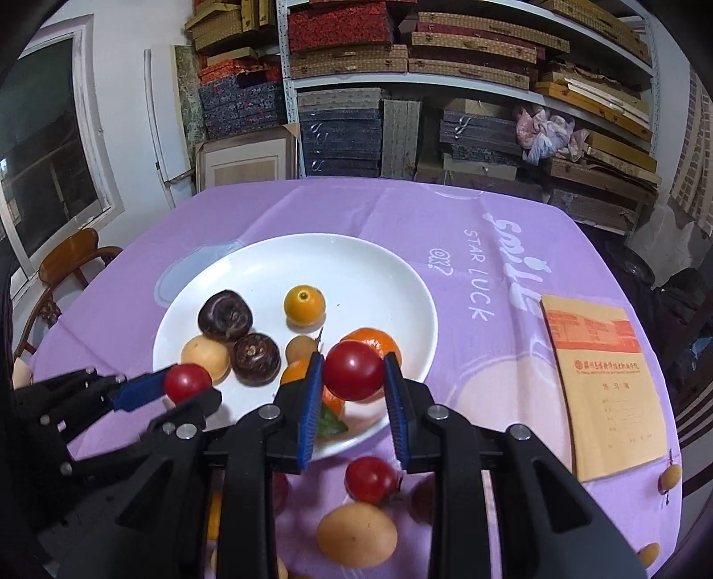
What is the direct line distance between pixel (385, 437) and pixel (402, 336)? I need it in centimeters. About 8.6 cm, straight-line.
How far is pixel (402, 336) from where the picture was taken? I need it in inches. 8.9 in.
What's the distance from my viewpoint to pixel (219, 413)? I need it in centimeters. It's about 18.3 cm away.
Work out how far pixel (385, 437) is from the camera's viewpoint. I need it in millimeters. That's 175 mm.
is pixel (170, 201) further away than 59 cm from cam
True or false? True.
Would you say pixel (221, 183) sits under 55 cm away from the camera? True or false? False.
